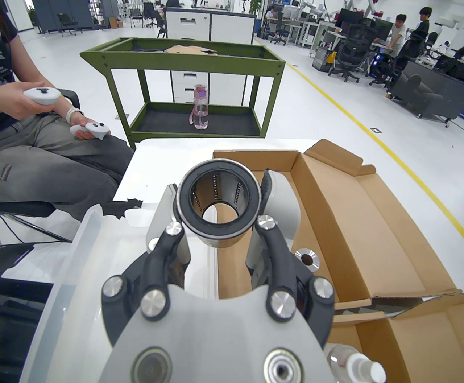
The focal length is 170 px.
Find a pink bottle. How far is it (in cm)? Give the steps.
Position in the image: (198, 116)
Opposite edges: (198, 84), (198, 129)
Apparent size = 129 - 84 = 45 px
Real size ~ 22.1 cm
Distance from the camera = focal length * real size / apparent size = 170 * 22.1 / 45 = 83.5 cm
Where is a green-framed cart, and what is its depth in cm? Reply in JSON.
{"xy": [158, 120], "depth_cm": 97.7}
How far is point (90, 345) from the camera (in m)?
0.22
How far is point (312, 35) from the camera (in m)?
4.55
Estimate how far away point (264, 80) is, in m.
2.74
